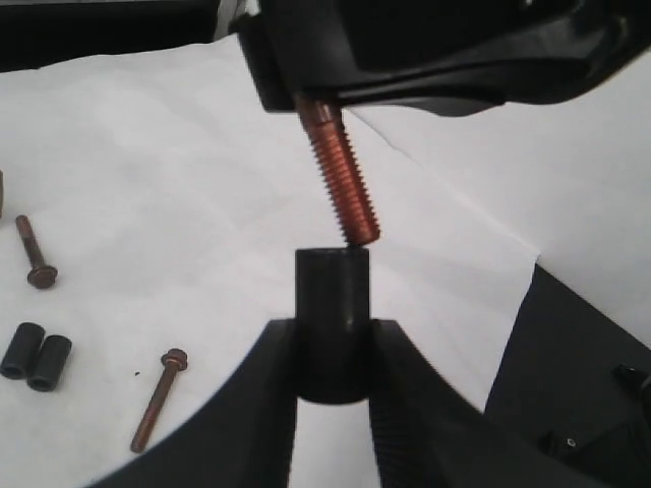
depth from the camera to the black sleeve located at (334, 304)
Looks like 11.2cm.
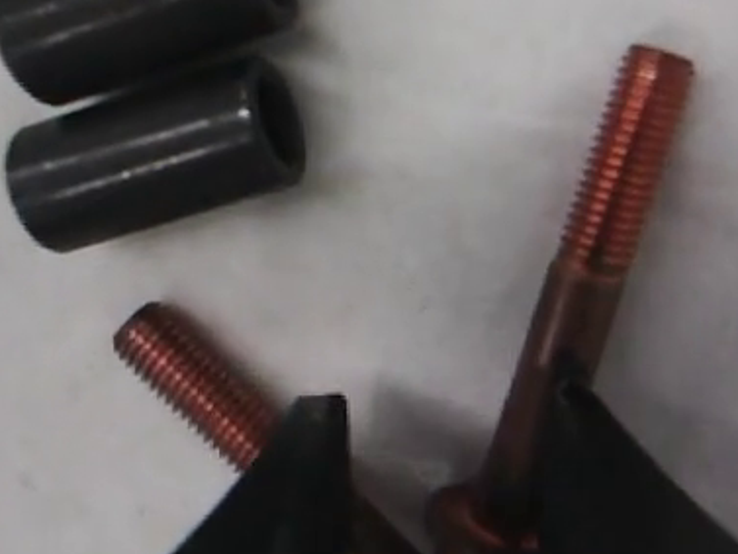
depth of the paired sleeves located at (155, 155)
Looks like 12.0cm.
